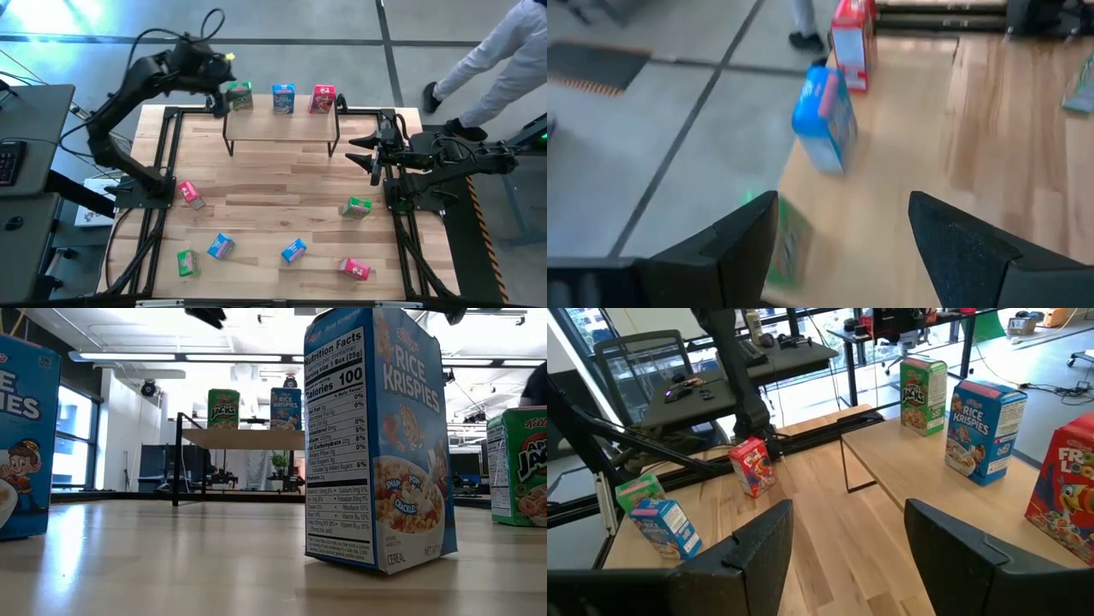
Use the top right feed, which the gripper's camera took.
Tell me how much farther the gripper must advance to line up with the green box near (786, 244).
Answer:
About 12.1 cm
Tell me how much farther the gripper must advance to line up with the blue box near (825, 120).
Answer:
About 16.5 cm
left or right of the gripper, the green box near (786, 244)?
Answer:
Left
